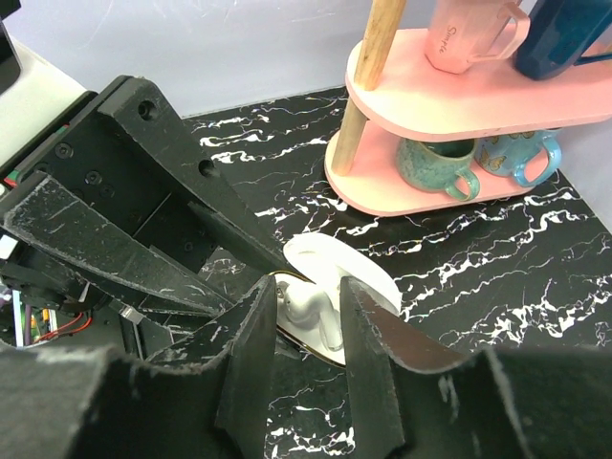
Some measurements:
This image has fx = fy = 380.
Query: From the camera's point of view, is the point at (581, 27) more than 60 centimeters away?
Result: nope
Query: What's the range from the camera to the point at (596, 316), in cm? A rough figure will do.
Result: roughly 55 centimeters
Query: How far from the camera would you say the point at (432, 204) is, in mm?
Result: roughly 570 millimeters
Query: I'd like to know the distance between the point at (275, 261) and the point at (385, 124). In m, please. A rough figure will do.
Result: roughly 0.30 meters
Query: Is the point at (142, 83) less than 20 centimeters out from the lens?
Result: yep
